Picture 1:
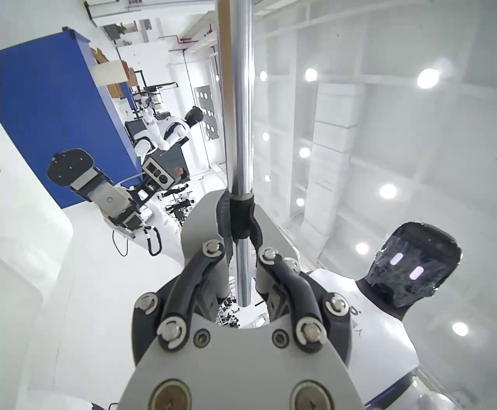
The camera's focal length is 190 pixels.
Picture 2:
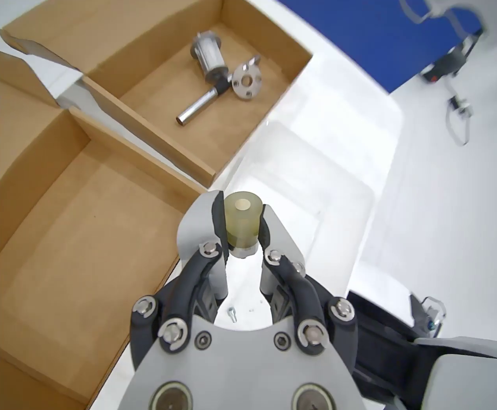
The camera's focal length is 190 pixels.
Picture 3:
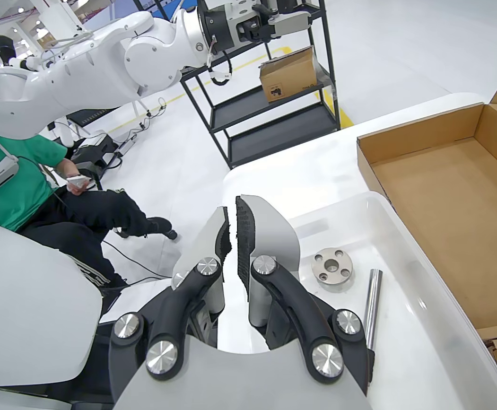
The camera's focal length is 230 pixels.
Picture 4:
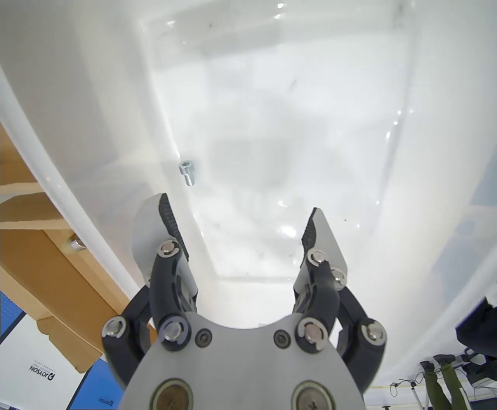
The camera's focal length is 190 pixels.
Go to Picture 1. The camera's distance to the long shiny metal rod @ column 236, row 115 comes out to 0.09 m.
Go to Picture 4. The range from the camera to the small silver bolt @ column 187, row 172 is 0.17 m.
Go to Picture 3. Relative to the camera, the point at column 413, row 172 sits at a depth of 0.37 m.
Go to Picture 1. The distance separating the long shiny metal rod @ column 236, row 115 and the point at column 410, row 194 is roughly 5.16 m.
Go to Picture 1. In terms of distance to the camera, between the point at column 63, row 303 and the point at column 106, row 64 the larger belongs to the point at column 63, row 303.
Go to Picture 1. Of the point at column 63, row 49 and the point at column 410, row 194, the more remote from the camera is the point at column 410, row 194.
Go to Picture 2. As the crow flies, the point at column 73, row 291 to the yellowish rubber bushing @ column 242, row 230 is 0.26 m.
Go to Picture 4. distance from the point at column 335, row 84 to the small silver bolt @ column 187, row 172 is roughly 0.13 m
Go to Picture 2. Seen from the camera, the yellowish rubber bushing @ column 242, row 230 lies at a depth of 0.12 m.
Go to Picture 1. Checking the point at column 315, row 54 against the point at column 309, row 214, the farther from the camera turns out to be the point at column 309, row 214.
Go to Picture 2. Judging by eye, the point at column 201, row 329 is 0.06 m from the camera.
